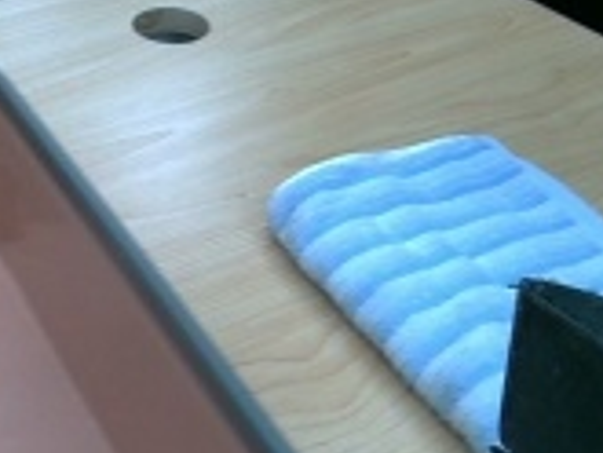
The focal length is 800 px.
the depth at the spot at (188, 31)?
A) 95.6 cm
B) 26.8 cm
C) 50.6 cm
C) 50.6 cm
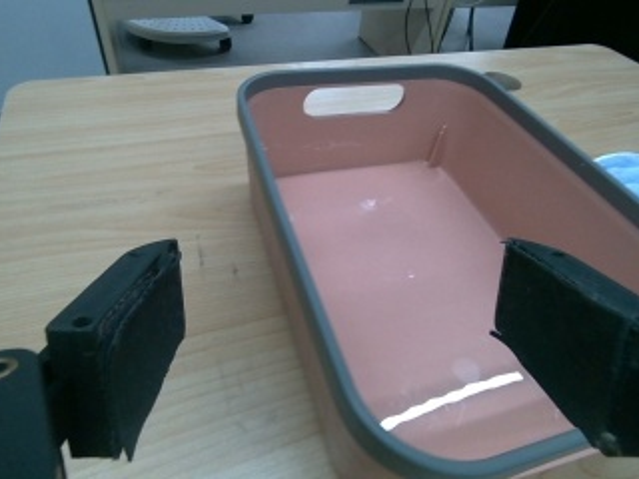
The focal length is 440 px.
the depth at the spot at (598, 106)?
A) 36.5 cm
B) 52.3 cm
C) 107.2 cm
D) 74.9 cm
B) 52.3 cm
